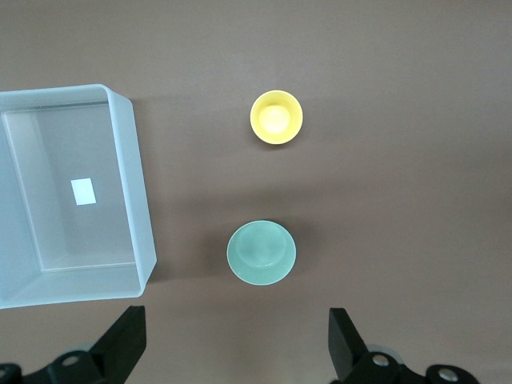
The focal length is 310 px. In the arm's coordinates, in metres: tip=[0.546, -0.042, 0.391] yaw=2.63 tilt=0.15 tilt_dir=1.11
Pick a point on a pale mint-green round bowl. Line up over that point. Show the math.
Pale mint-green round bowl: at (262, 252)
Spot straight below the gripper: (250, 177)
Gap right in the image ≈ 0.019 m
Gap up in the image ≈ -0.143 m
Image right, in the arm's axes = (cos(yaw), sin(yaw)) = (cos(2.63), sin(2.63)) = (-0.872, 0.490)
Image up, in the arm's axes = (-sin(yaw), cos(yaw)) = (-0.490, -0.872)
Move = gap right × image right + gap up × image up = 0.019 × (-0.872, 0.490) + (-0.143) × (-0.490, -0.872) = (0.054, 0.134) m
Target = tip + move = (0.546, -0.042) + (0.054, 0.134) = (0.600, 0.092) m
Length of the move = √(0.054² + 0.134²) = 0.144 m
Lined up already (within 0.02 m)? 0.144 ≥ 0.02, so no
